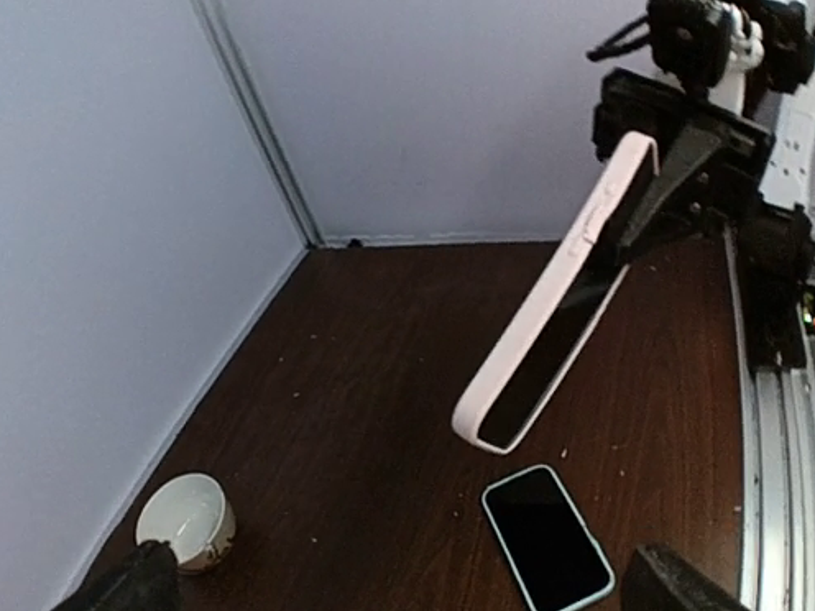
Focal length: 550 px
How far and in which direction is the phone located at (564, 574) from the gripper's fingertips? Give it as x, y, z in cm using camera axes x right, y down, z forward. (14.2, 18.7, 32.9)
